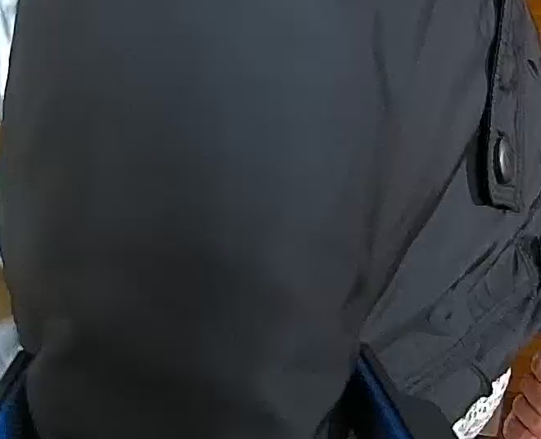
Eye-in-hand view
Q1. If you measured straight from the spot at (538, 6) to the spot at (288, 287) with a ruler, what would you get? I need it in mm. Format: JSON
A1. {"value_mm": 1926}

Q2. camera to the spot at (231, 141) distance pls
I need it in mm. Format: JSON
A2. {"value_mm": 71}

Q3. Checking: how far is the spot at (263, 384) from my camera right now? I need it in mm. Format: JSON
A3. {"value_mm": 77}

